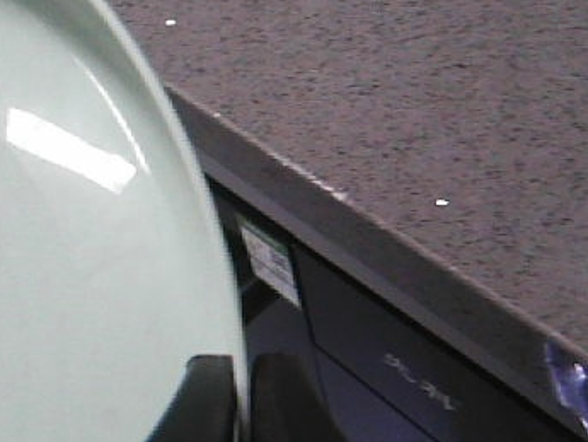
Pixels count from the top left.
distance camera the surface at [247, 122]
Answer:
The surface at [247, 122] sits about 15.1 in away.
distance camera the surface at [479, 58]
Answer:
The surface at [479, 58] sits about 15.4 in away.
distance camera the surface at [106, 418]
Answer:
The surface at [106, 418] sits about 5.9 in away.
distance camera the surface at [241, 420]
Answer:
The surface at [241, 420] sits about 4.1 in away.
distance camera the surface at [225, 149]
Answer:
The surface at [225, 149] sits about 15.7 in away.
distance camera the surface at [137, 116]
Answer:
The surface at [137, 116] sits about 6.2 in away.
